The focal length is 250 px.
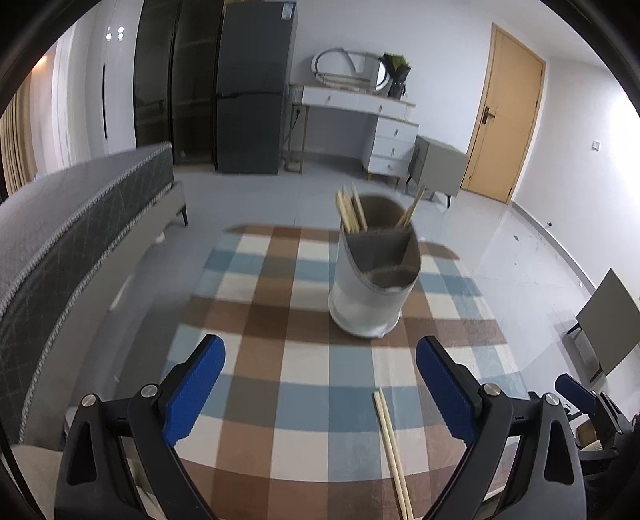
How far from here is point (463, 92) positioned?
162.0 cm

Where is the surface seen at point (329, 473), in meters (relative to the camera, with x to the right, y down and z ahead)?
(0.011, 0.222, 0.207)

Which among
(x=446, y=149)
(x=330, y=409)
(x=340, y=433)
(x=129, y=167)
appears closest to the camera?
(x=340, y=433)

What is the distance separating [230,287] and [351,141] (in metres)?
2.156

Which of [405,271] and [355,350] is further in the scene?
[355,350]

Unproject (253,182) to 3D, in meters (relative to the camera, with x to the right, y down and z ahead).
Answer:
(-0.471, -0.642, 1.627)

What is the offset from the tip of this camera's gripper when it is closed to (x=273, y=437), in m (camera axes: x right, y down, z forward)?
(-0.053, 0.153, 0.104)

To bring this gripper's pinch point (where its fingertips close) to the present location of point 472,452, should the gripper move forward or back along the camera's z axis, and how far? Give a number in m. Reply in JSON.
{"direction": "back", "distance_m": 0.089}

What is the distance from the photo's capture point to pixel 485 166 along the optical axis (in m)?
2.156

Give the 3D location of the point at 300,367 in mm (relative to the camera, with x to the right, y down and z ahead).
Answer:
(-25, 125, 311)

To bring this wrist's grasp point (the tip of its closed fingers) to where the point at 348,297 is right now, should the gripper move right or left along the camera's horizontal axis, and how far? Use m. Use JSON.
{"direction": "right", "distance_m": 0.038}

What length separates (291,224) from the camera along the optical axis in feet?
4.121

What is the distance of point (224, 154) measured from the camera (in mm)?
1598

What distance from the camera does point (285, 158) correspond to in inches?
80.08

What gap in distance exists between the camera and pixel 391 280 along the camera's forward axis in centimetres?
30.7

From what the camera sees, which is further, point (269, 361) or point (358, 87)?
point (358, 87)

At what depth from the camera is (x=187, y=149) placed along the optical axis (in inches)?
63.78

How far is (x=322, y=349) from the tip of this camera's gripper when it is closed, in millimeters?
218

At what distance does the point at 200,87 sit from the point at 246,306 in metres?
1.857

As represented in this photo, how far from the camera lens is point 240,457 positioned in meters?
0.208

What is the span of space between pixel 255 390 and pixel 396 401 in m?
0.183

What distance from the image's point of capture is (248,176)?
1.704 m

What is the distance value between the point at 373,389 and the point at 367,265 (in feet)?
0.559

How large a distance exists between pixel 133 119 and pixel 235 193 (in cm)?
130.4

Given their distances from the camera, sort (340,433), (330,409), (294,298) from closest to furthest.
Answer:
(340,433), (330,409), (294,298)

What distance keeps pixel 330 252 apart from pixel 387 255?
0.189 metres

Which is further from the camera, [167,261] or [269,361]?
[167,261]
